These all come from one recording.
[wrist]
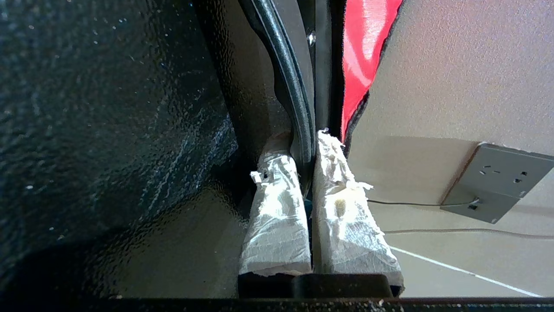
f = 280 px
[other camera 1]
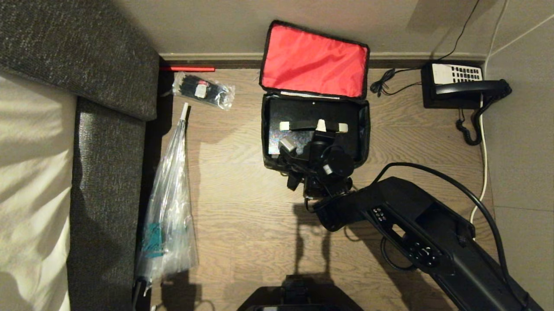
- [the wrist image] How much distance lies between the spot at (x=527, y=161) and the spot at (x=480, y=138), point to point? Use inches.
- approx. 2.9 inches
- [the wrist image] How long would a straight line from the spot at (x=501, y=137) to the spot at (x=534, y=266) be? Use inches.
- approx. 14.1 inches
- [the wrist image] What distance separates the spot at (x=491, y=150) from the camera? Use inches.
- approx. 16.2 inches
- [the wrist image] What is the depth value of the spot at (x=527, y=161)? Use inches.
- approx. 15.8 inches
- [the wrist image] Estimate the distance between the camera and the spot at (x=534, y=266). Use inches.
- approx. 22.0 inches
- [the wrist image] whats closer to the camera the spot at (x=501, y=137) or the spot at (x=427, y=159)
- the spot at (x=501, y=137)
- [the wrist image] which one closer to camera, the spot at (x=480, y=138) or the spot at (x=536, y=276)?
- the spot at (x=480, y=138)
